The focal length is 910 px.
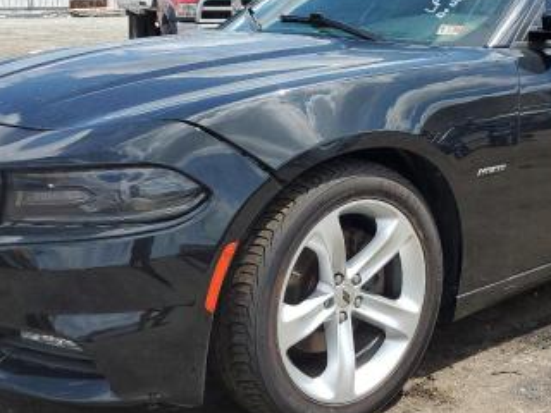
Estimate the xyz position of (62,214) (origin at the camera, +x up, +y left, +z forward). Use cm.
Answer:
(-2, 54, 237)

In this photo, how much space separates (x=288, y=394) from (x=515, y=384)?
0.92 metres

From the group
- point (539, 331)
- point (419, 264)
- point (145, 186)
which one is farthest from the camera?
point (539, 331)

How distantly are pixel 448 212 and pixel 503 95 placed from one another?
1.43ft

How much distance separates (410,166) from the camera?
283 cm

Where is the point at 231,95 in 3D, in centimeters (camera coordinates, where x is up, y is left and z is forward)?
(30, 12, 251)

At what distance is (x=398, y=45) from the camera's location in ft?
10.3

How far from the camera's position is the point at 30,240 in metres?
2.35

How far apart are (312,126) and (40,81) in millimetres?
900

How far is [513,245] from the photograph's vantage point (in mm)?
3093

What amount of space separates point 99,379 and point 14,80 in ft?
3.52

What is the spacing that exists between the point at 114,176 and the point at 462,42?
55.2 inches

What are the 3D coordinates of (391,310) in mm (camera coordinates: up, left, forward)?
(-324, -362, 2824)

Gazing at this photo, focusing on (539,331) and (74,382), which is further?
(539,331)

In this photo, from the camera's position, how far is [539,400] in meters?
2.95

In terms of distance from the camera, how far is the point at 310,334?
2697 millimetres

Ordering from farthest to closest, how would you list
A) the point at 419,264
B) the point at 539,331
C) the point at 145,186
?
the point at 539,331 > the point at 419,264 > the point at 145,186

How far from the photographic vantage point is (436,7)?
3.31m

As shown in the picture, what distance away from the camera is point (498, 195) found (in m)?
2.98

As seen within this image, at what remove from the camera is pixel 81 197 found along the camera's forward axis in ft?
7.73

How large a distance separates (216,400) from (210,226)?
2.89 feet

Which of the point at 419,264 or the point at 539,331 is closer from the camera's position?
the point at 419,264

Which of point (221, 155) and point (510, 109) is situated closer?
point (221, 155)
